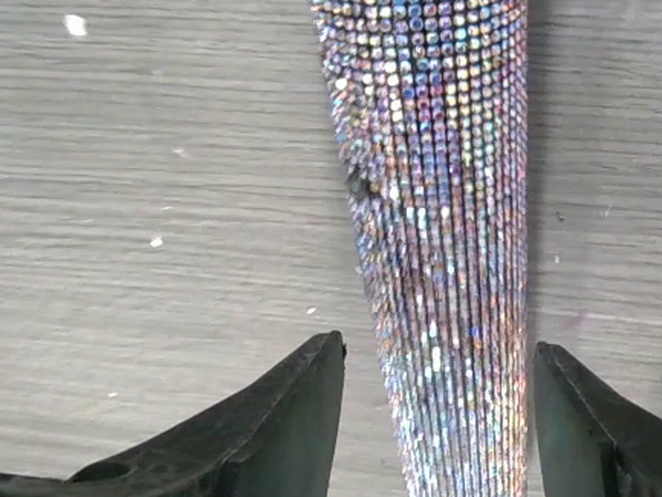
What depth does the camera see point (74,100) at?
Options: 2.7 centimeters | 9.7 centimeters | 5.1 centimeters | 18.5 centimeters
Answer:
18.5 centimeters
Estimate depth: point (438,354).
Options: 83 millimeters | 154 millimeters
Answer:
154 millimeters
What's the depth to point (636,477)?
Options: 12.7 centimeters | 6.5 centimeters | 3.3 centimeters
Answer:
6.5 centimeters
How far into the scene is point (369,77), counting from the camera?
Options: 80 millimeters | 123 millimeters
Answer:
123 millimeters
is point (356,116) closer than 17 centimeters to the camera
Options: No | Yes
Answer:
Yes
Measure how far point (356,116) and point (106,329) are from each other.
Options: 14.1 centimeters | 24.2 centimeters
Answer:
14.1 centimeters
